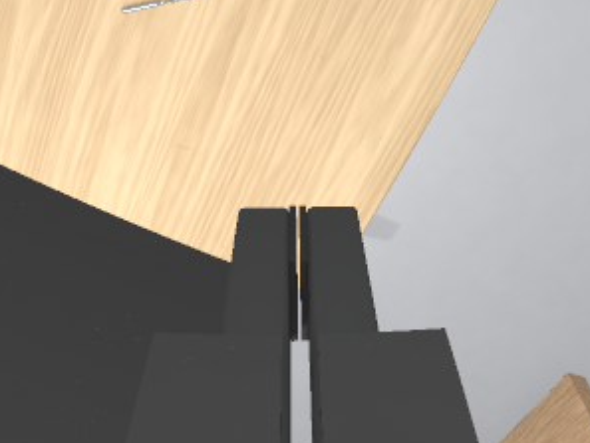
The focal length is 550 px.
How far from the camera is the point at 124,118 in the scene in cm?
42.1

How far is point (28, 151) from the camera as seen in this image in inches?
17.15

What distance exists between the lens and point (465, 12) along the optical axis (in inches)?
14.95

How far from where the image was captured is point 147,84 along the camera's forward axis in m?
0.407

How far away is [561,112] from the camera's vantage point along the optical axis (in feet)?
3.766

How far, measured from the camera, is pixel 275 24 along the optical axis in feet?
1.264

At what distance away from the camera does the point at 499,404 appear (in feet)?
5.401
